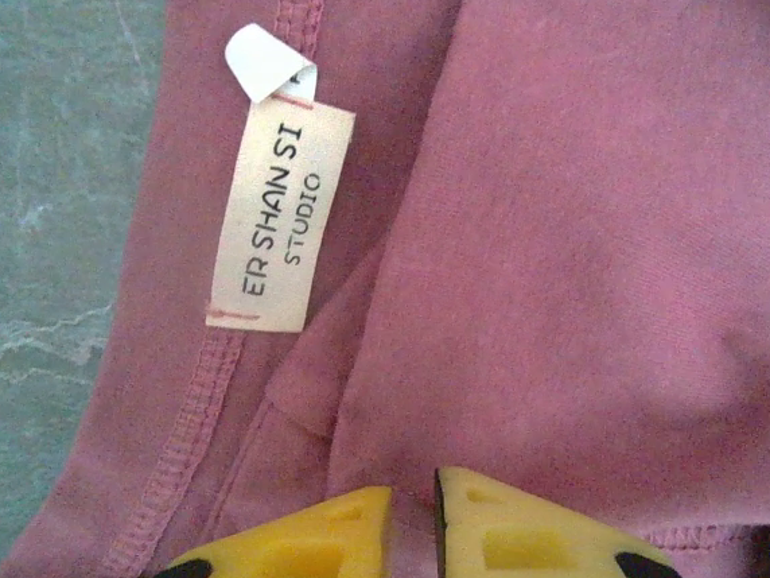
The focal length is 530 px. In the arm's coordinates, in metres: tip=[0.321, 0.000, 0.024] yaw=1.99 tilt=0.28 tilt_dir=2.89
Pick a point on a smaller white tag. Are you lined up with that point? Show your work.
Smaller white tag: pixel (267, 63)
Where the gripper would land: (413, 496)
Offset right in the image ≈ -0.021 m
Offset up in the image ≈ 0.073 m
Image right, in the arm's axes = (cos(yaw), sin(yaw)) = (cos(1.99), sin(1.99)) = (-0.407, 0.913)
Image up, in the arm's axes = (-sin(yaw), cos(yaw)) = (-0.913, -0.407)
Move = offset right × image right + offset up × image up = -0.021 × (-0.407, 0.913) + 0.073 × (-0.913, -0.407) = (-0.058, -0.049) m
Goal = tip + move = (0.321, 0.000) + (-0.058, -0.049) = (0.263, -0.049) m
Length of the move = √((-0.058)² + (-0.049)²) = 0.076 m
Lined up (within 0.02 m)? 0.076 ≥ 0.02, so no
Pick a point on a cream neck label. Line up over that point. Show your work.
Cream neck label: pixel (277, 217)
Where the gripper would land: (413, 496)
Offset right in the image ≈ -0.021 m
Offset up in the image ≈ 0.049 m
Image right, in the arm's axes = (cos(yaw), sin(yaw)) = (cos(1.99), sin(1.99)) = (-0.407, 0.913)
Image up, in the arm's axes = (-sin(yaw), cos(yaw)) = (-0.913, -0.407)
Move = offset right × image right + offset up × image up = -0.021 × (-0.407, 0.913) + 0.049 × (-0.913, -0.407) = (-0.036, -0.039) m
Goal = tip + move = (0.321, 0.000) + (-0.036, -0.039) = (0.285, -0.039) m
Length of the move = √((-0.036)² + (-0.039)²) = 0.053 m
Lined up before the move (within 0.02 m)? 0.053 ≥ 0.02, so no
